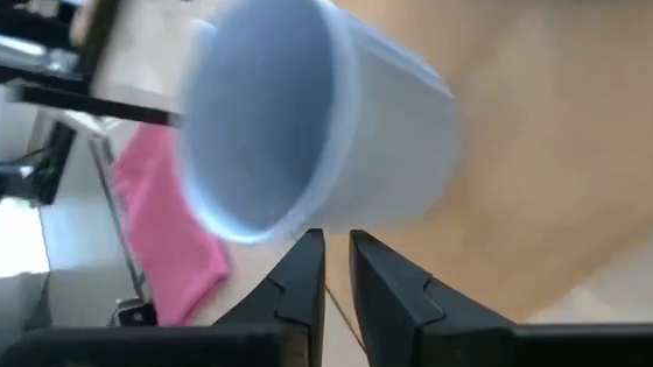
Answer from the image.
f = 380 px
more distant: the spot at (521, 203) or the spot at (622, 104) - The spot at (521, 203).
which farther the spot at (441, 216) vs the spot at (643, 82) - The spot at (441, 216).
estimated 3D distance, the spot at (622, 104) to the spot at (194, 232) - 0.328 m.
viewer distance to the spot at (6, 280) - 3.487 m.
